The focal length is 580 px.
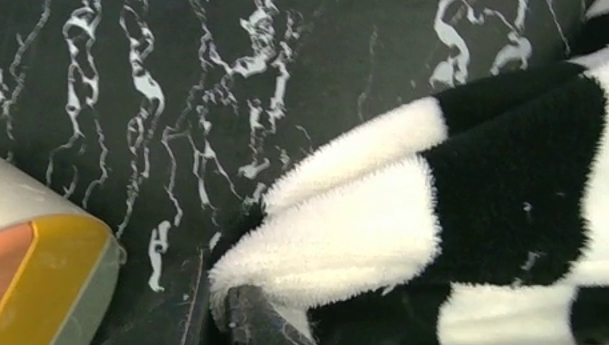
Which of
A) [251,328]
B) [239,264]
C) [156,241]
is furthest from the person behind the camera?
[156,241]

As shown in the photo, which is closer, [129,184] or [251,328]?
[251,328]

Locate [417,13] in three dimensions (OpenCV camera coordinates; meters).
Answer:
(0.078, -0.111, 0.425)

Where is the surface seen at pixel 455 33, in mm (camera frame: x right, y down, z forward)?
(103, -96, 422)

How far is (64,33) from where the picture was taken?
1.448 feet

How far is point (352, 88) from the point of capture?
423mm

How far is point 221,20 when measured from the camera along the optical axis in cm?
43.4

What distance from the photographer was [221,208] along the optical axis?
16.53 inches

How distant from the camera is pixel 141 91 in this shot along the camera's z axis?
1.418 ft

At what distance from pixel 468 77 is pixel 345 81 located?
0.273 ft

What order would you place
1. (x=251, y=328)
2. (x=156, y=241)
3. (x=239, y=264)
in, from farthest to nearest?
(x=156, y=241) > (x=239, y=264) > (x=251, y=328)

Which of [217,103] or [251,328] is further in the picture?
[217,103]

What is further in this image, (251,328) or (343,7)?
(343,7)

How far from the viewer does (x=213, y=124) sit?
0.427m

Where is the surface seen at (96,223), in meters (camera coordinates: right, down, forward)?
(-0.117, 0.028, 0.311)

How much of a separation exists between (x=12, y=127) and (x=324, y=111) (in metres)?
0.247

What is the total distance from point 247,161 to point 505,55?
0.192 m

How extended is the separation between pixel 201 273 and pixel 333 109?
0.309m

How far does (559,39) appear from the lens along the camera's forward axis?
1.368ft

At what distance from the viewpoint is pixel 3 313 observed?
25.1 centimetres

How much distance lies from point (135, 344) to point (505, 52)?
0.387 m

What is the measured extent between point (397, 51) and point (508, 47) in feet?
0.241

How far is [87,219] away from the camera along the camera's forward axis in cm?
29.8
